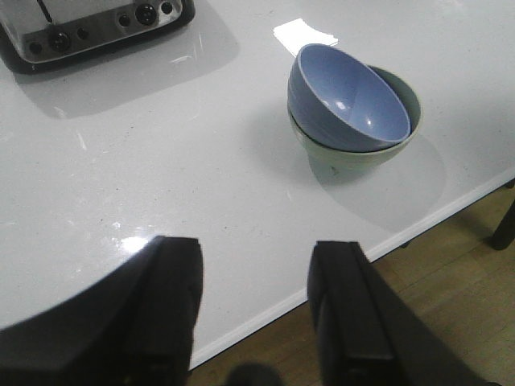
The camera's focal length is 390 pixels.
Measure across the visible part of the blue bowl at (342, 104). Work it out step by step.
Actual span ≈ 12.8 cm
Edge pixels: (290, 73), (403, 139)
Span in pixels = sqrt((403 - 290)^2 + (139 - 73)^2) = 131 px
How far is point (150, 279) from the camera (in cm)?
9.6
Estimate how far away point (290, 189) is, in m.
0.412
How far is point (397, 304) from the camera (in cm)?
8.6
